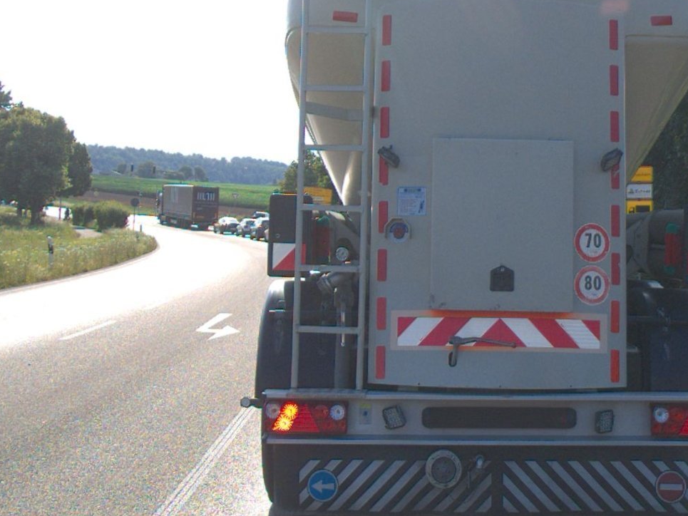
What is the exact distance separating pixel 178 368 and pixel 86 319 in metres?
6.54

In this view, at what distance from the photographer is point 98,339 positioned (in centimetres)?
1604

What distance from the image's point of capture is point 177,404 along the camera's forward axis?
34.2ft

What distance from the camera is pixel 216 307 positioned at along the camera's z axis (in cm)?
2311

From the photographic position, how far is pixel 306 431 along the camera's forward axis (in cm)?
584

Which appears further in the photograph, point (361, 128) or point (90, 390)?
point (90, 390)

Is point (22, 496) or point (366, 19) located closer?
point (366, 19)

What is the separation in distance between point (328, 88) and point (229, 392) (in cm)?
510

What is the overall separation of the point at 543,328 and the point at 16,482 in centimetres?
344

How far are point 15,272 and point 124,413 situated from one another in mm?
20497

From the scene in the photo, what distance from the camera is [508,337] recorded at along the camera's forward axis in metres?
5.81

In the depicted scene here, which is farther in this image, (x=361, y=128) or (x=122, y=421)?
(x=122, y=421)

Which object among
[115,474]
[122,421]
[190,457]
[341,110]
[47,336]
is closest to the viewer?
[341,110]

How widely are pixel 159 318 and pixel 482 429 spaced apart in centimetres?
1426

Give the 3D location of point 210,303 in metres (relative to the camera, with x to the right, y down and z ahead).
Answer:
(-2.72, 0.90, 24.02)

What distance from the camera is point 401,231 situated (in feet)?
19.6

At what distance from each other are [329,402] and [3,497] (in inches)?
84.3

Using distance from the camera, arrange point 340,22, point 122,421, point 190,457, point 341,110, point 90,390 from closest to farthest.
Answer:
point 340,22 < point 341,110 < point 190,457 < point 122,421 < point 90,390

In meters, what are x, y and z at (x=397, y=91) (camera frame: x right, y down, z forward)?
(0.28, -0.85, 6.11)

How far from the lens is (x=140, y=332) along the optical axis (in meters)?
17.2

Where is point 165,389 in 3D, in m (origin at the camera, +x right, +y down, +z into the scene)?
(-1.72, 1.21, 11.36)

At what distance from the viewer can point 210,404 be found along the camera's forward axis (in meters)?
10.6

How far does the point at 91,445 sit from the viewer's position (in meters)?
8.39
